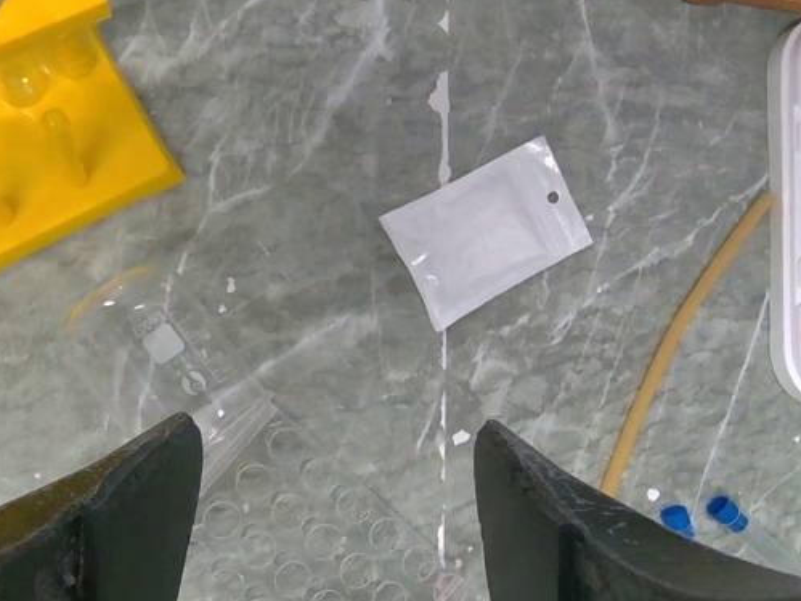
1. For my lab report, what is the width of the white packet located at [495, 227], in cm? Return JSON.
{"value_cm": 5.7}
